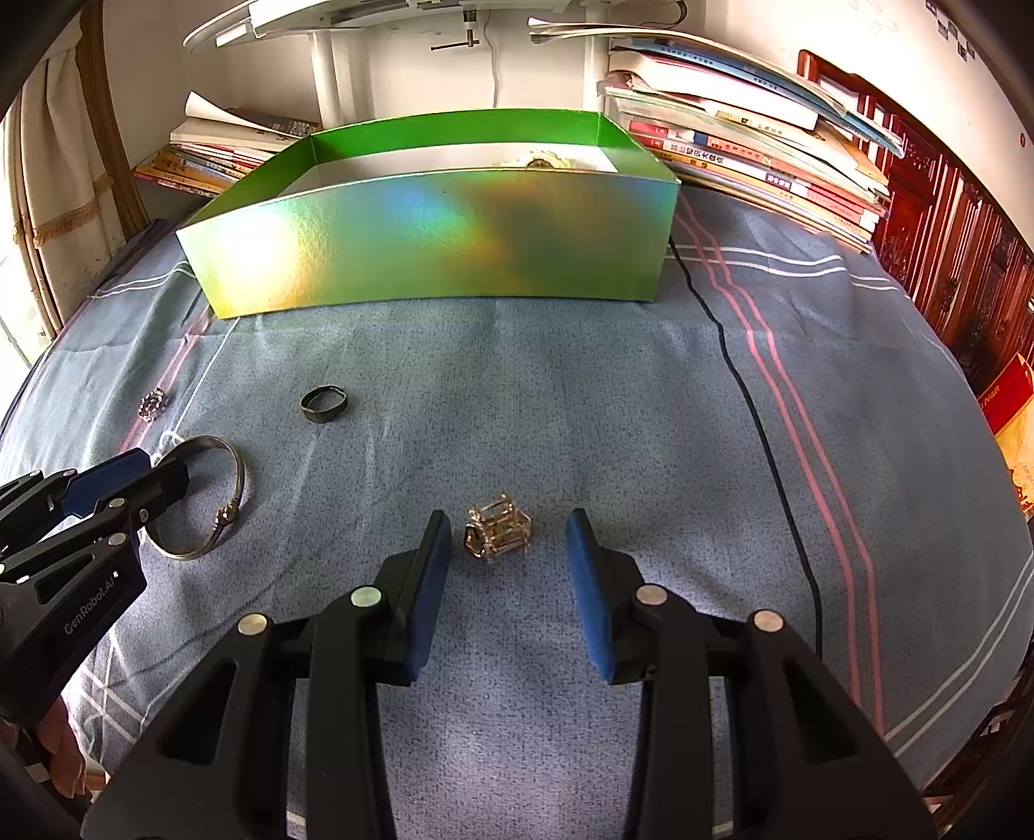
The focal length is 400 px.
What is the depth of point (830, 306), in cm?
21.2
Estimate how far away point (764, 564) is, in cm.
11.6
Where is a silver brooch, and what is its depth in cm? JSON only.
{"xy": [497, 529], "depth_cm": 12.1}
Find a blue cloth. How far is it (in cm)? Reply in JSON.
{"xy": [608, 409], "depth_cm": 16.1}
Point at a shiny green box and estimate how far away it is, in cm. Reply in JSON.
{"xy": [335, 220], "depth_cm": 16.2}
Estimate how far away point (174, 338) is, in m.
0.20
